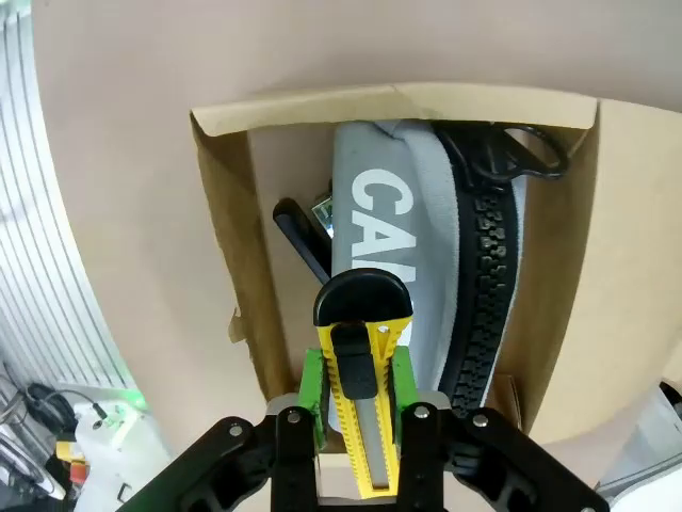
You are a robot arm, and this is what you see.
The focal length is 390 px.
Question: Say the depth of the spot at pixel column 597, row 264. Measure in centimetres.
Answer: 17.2 cm

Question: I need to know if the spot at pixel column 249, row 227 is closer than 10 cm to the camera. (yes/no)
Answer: no

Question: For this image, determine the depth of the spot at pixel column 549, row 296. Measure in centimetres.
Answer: 21.3 cm

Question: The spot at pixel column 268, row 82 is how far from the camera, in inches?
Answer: 8.6 in

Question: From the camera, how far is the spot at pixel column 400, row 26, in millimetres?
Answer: 200 mm

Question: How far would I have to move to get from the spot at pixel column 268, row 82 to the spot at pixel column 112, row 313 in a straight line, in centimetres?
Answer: 24.3 cm

